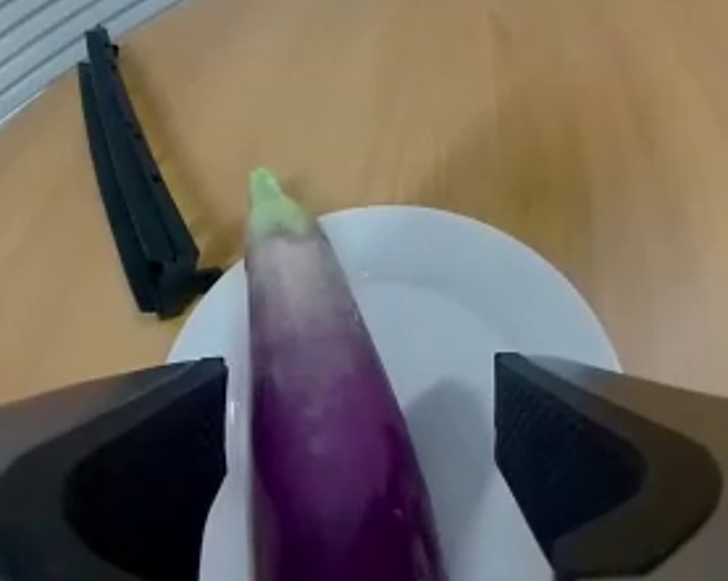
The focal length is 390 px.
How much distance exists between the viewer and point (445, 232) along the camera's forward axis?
0.154 meters

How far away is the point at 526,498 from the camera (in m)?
0.087

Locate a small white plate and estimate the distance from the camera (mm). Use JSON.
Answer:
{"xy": [498, 303], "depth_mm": 144}

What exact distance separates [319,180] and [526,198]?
100 mm

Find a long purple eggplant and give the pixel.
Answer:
(340,516)

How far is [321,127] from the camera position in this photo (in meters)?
0.204

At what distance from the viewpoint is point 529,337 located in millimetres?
138

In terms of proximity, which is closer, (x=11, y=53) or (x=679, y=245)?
(x=679, y=245)

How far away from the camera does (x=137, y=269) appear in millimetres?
160

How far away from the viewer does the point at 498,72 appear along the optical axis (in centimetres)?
20.0

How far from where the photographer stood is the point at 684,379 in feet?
0.431

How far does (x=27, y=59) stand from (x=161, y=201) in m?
0.268

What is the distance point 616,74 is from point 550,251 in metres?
0.130

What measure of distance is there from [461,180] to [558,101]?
0.078 meters

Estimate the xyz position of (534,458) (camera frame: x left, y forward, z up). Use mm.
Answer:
(-34, 81, -36)

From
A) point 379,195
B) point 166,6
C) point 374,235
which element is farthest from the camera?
point 166,6

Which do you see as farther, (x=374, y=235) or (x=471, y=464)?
(x=374, y=235)

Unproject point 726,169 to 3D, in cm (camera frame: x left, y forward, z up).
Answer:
(-18.4, 15.3, 4.7)

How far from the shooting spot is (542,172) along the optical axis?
171 mm
